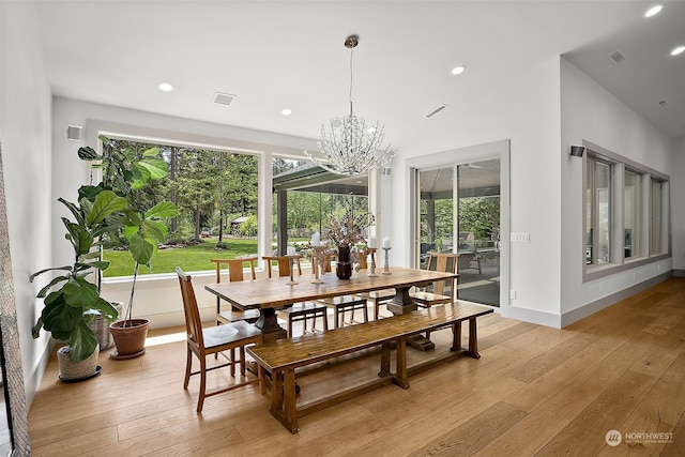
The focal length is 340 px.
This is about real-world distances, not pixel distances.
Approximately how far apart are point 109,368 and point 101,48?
9.71 ft

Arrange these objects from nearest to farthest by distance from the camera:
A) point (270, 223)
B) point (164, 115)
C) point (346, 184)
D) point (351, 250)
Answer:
1. point (351, 250)
2. point (164, 115)
3. point (270, 223)
4. point (346, 184)

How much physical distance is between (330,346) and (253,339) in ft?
2.03

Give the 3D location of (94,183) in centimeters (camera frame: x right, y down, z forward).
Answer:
(-295, -54, 407)

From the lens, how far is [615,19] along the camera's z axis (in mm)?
3510

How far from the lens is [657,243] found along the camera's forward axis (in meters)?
7.65

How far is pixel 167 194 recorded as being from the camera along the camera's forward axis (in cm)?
455

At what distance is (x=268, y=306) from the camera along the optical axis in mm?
2500

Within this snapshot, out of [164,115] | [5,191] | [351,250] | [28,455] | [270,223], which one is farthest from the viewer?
[270,223]

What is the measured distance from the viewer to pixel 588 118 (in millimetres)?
4684

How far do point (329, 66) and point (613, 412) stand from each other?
3.99m

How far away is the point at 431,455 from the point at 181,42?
386 centimetres

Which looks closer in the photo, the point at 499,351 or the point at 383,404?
the point at 383,404

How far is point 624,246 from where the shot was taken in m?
6.02

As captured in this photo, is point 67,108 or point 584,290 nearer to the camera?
point 67,108

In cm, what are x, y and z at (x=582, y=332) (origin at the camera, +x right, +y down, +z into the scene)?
(283, 122, 403)

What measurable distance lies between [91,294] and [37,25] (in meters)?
2.32

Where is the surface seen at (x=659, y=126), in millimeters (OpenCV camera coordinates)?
(6564, -2103, 7070)

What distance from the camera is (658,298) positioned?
5.83 metres

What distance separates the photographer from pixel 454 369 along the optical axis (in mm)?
3064

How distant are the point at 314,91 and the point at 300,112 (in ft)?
1.73

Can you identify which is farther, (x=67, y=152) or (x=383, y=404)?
(x=67, y=152)

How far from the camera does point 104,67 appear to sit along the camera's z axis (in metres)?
3.40
